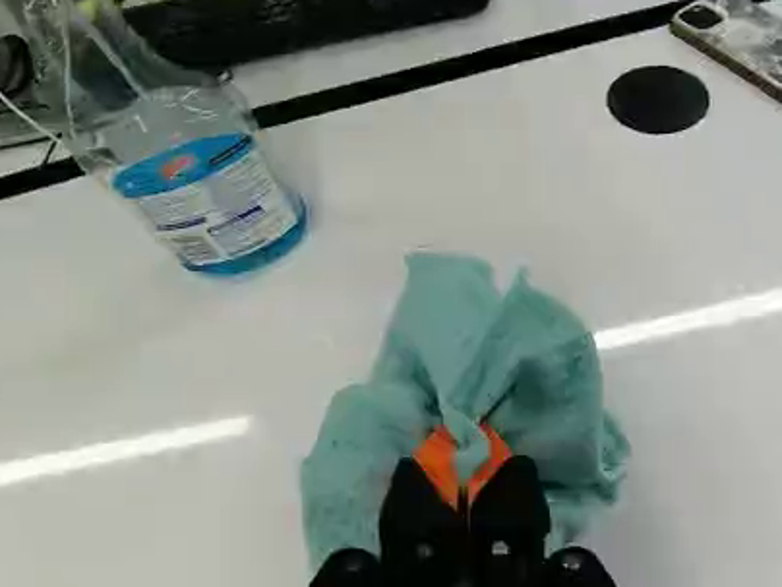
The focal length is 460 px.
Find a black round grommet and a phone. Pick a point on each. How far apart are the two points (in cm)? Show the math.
Black round grommet: pixel (657, 101), depth ≈ 42.3 cm
Phone: pixel (763, 47), depth ≈ 42.7 cm
Offset in the image plane ≈ 11.7 cm
Depth offset = 42.7 - 42.3 = 0.4 cm
Distance = √(offset in the image plane² + depth offset²) = √(11.7² + 0.4²) = 11.7 cm
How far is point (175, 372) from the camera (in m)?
0.355
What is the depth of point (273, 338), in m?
0.360
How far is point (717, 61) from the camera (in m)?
0.437
